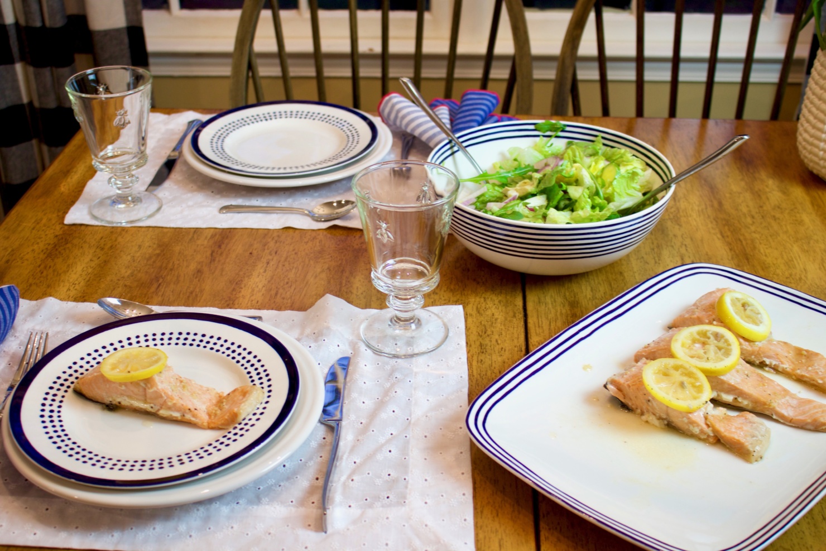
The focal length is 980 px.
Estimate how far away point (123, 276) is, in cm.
98.3
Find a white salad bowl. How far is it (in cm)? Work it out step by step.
Pixel: (547, 236)
Opposite edges: (428, 160), (655, 225)
Apparent size = sqrt((655 - 428)**2 + (225 - 160)**2) = 236 px
Real size ~ 22.6 cm
Distance from the camera = focal length * real size / apparent size = 980 * 22.6 / 236 = 93.8 cm
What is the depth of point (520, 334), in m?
0.91
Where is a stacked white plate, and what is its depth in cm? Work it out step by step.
Pixel: (287, 144)
Opposite edges: (182, 149), (392, 139)
Apparent size = sqrt((392 - 182)**2 + (149 - 139)**2) = 210 px
Real size ~ 25.7 cm
Distance from the camera = focal length * real size / apparent size = 980 * 25.7 / 210 = 119.9 cm
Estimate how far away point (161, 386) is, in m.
0.77
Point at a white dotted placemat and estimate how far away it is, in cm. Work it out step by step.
Pixel: (212, 192)
Opposite edges: (86, 185), (425, 158)
Apparent size = sqrt((425 - 86)**2 + (185 - 158)**2) = 340 px
Real size ~ 39.1 cm
Distance from the camera = focal length * real size / apparent size = 980 * 39.1 / 340 = 112.7 cm
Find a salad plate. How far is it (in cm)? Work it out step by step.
Pixel: (141, 435)
Opposite edges: (12, 435), (297, 373)
Apparent size = sqrt((297 - 12)**2 + (435 - 373)**2) = 292 px
Real size ~ 22.8 cm
Distance from the camera = focal length * real size / apparent size = 980 * 22.8 / 292 = 76.5 cm
